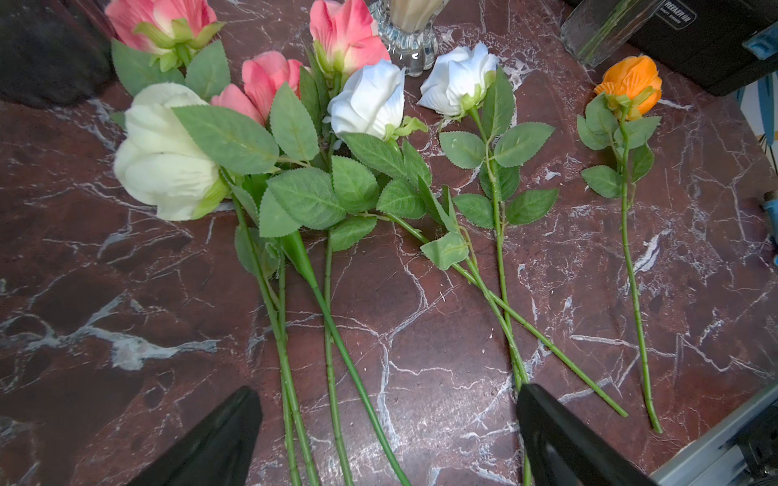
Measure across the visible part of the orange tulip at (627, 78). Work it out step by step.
Real size ≈ 7.1 cm
Opposite edges: (612, 66), (656, 102)
Apparent size = √((656 - 612)² + (102 - 66)²) = 57 px
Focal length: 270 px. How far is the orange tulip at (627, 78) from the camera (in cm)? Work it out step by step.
Depth = focal length × real size / apparent size = 270 × 7.1 / 57 = 33.6 cm
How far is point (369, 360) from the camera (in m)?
0.23
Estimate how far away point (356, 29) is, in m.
0.24
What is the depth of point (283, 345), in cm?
20.7
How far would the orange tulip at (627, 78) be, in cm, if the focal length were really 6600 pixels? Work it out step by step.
Depth = focal length × real size / apparent size = 6600 × 7.1 / 57 = 822.1 cm
